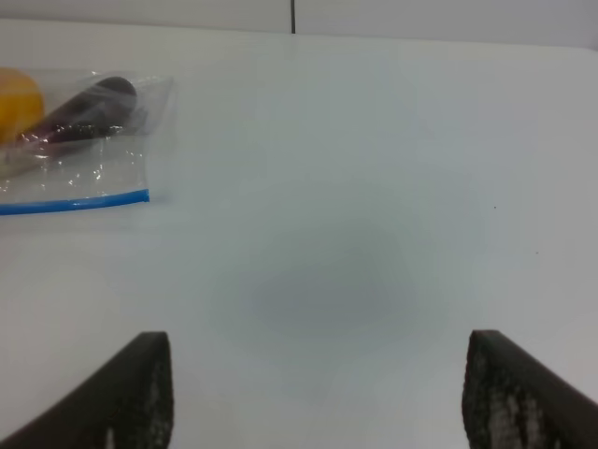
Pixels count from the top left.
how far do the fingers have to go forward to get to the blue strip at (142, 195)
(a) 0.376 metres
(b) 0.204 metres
(a) 0.376 metres

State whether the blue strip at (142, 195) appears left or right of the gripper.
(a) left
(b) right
(a) left

